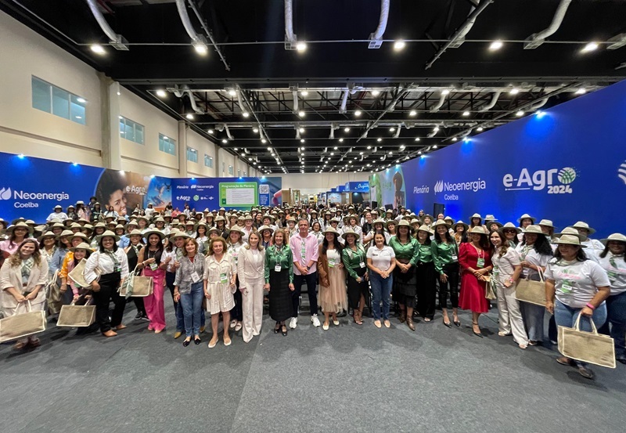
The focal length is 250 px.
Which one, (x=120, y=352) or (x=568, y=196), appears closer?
(x=120, y=352)

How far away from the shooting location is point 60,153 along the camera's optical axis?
802 cm

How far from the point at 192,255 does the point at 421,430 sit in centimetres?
328

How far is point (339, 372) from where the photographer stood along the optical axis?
2914 mm

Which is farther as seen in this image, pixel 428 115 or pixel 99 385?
pixel 428 115

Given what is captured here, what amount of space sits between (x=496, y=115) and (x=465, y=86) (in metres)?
7.24

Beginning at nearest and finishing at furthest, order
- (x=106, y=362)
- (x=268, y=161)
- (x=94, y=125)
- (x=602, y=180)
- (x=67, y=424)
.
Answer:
(x=67, y=424) < (x=106, y=362) < (x=602, y=180) < (x=94, y=125) < (x=268, y=161)

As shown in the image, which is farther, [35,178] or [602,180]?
[35,178]

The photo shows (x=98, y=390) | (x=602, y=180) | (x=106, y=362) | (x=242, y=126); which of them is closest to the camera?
(x=98, y=390)

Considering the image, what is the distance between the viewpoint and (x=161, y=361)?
10.4ft

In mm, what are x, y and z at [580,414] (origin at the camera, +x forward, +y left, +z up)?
(2270, -2470, -1830)

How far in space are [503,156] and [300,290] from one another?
6.08 m

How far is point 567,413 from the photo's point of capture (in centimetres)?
230

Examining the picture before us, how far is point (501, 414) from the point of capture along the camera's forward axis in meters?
2.30

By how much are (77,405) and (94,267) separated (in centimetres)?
181

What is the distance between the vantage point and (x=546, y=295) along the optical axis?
302cm

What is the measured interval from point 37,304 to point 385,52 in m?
9.02

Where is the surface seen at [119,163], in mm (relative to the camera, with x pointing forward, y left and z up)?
(9891, 7802, 2143)

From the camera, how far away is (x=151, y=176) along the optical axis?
11992mm

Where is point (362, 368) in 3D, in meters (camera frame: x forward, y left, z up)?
(2.98, -0.60, -1.84)

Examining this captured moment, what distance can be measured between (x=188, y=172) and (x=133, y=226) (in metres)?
11.8

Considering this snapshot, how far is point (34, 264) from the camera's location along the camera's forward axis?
11.2 ft

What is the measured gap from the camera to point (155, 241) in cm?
391
